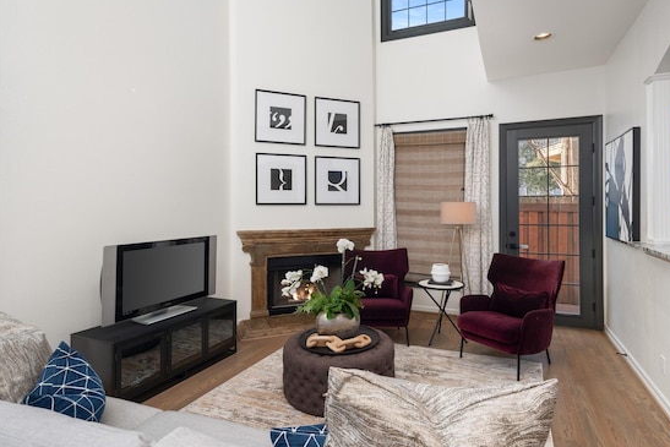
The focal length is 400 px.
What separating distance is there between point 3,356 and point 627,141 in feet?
14.3

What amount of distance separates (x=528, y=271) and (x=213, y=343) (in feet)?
10.1

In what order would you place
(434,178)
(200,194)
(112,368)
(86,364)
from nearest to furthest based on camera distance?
(86,364)
(112,368)
(200,194)
(434,178)

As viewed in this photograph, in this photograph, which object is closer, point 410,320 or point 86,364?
point 86,364

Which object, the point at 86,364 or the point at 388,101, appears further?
the point at 388,101

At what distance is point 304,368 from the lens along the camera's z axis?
2.70 meters

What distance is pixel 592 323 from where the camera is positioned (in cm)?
448

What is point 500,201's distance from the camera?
4.91 metres

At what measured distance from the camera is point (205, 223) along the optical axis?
4394 mm

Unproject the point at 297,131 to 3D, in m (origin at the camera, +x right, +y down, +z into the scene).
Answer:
(-0.45, -1.11, 4.90)

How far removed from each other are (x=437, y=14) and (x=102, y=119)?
14.1 ft

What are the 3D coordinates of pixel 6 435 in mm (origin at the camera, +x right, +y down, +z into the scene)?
(-853, 552, 1077)

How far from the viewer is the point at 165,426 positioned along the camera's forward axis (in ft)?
6.15

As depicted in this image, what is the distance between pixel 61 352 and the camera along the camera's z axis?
1766 millimetres

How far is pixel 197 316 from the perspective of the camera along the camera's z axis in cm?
354

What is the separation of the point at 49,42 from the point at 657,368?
498 cm

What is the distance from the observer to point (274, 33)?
4821 mm

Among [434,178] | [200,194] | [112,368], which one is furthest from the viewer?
[434,178]

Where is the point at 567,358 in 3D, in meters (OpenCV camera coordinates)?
(2.19, 1.27, 3.69)

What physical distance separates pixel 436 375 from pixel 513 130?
10.2ft

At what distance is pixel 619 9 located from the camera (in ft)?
10.2

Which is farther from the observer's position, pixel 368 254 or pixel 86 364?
pixel 368 254

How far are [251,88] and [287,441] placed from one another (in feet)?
14.0
